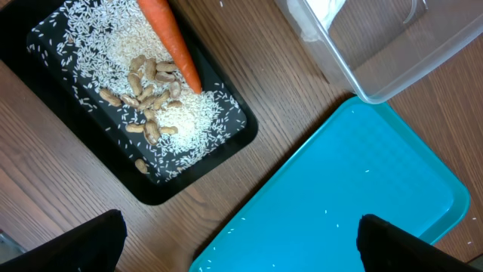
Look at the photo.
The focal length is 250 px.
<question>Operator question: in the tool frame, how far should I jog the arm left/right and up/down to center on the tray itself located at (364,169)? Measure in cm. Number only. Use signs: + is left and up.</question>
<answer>-19.2, -14.2</answer>
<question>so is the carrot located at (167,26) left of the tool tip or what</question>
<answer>Yes.</answer>
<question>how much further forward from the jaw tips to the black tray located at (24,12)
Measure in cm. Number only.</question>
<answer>23.5</answer>
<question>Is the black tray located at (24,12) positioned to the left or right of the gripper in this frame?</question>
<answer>left</answer>
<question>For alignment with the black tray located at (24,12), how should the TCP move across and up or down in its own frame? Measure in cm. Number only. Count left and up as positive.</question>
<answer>24.4, 7.7</answer>
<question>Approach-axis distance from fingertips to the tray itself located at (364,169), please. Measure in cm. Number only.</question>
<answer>24.9</answer>
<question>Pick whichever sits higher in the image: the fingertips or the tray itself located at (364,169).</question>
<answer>The tray itself located at (364,169).</answer>
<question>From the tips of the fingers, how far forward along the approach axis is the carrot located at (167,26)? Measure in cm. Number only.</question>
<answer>23.4</answer>
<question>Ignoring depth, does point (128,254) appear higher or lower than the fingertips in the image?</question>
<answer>Lower.</answer>
